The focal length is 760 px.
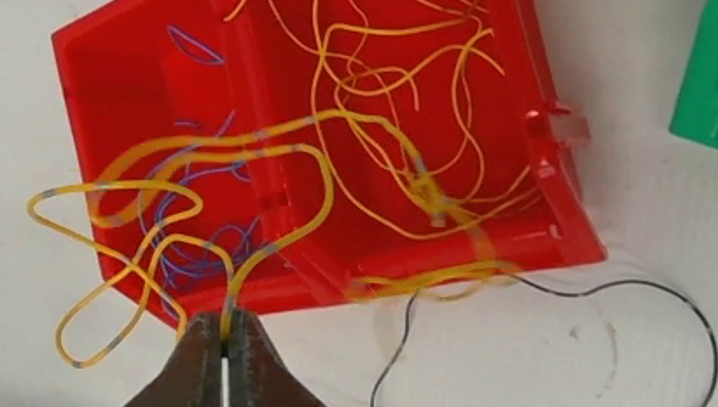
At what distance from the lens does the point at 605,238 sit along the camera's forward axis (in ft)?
1.17

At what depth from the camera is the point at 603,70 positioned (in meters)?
0.35

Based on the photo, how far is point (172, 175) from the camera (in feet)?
1.43

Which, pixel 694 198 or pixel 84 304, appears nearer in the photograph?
pixel 694 198

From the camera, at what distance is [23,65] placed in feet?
1.73

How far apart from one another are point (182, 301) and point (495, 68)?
200mm

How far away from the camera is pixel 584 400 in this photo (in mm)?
363

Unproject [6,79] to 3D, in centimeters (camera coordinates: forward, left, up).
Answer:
(53.8, 26.6, 9.4)

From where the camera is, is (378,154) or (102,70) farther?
(102,70)

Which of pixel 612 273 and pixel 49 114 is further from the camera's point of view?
pixel 49 114

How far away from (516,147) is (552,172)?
0.08 metres

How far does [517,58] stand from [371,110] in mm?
107

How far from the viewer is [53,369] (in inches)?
21.10

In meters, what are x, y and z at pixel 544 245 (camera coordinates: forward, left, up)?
(0.326, -0.074, -0.018)

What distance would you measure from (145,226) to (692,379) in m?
0.28

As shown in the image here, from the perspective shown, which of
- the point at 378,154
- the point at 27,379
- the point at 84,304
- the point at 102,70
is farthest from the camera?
the point at 27,379

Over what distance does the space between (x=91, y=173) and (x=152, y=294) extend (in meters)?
0.07

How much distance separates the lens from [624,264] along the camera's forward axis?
13.87 inches

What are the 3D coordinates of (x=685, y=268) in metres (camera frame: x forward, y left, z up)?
(0.342, -0.135, -0.028)

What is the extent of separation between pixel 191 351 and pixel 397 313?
0.30 m

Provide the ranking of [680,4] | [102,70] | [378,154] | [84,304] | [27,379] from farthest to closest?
1. [27,379]
2. [84,304]
3. [102,70]
4. [378,154]
5. [680,4]

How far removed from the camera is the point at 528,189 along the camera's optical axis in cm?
36.2

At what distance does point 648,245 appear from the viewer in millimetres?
348
